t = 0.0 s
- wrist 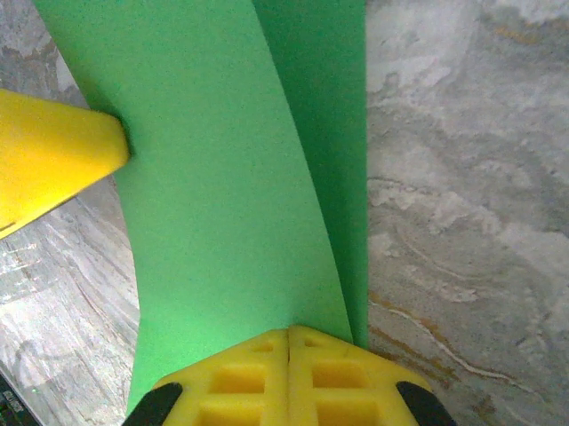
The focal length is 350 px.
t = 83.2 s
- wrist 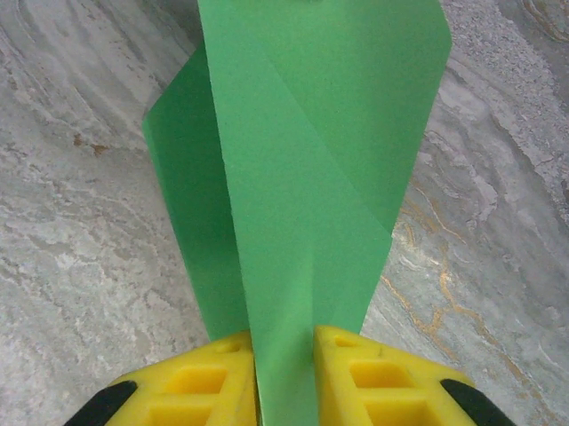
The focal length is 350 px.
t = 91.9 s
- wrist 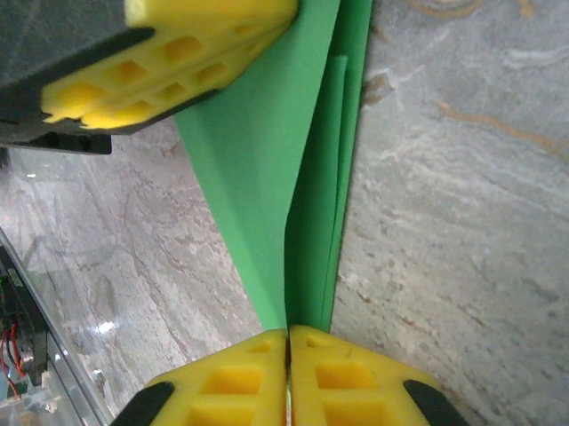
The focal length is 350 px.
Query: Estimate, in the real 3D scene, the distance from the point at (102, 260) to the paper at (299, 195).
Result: about 15.5 cm
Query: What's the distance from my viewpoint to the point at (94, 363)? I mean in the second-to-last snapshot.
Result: about 9.7 cm
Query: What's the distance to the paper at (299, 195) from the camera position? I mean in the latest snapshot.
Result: about 8.9 cm
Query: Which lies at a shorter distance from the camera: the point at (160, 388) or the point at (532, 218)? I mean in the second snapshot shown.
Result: the point at (160, 388)
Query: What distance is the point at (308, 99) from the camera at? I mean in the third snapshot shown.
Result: about 8.1 cm
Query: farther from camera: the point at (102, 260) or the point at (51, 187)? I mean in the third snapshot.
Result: the point at (51, 187)
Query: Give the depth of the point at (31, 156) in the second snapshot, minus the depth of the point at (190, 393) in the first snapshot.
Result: 5.1 cm
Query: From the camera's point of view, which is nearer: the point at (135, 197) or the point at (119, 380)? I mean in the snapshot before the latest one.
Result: the point at (119, 380)
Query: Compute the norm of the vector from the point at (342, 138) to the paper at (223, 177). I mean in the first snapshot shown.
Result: about 3.5 cm
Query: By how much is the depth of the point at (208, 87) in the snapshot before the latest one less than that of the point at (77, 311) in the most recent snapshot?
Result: 11.1 cm
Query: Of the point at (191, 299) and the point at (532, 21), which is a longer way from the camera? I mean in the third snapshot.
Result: the point at (191, 299)
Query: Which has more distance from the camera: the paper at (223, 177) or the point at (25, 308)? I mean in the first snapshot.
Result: the point at (25, 308)
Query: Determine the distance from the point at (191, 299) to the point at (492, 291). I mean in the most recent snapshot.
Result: about 10.5 cm
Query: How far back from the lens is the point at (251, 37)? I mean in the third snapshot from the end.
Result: about 7.4 cm
